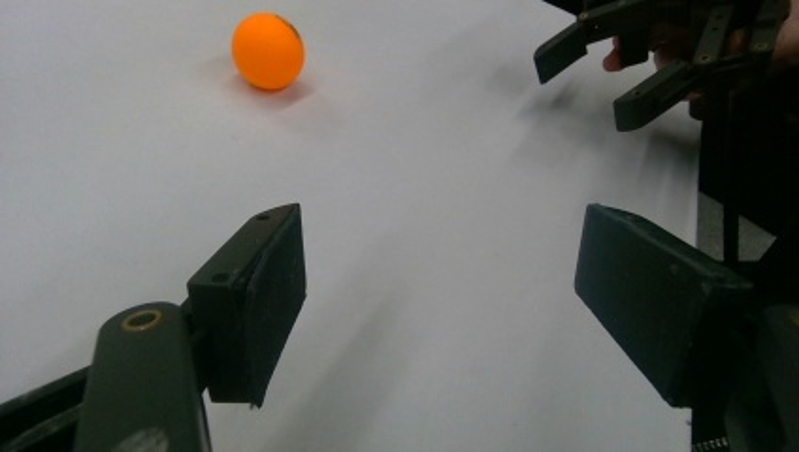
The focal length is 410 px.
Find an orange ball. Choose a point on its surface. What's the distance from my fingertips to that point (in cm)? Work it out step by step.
Where the fingertips would meet: pixel (436, 233), depth ≈ 11.2 cm
Orange ball: pixel (268, 48), depth ≈ 21.8 cm
Forward = object depth - fingertip depth = 21.8 - 11.2 = 10.6 cm
Right of the fingertips ≈ -8.0 cm
Down from the fingertips ≈ -9.8 cm
Total distance = sqrt(forward^2 + right^2 + down^2) = sqrt(10.6^2 + (-8.0)^2 + (-9.8)^2) = 16.5 cm
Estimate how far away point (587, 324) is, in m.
0.193
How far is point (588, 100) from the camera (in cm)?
33.3
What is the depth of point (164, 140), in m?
0.200
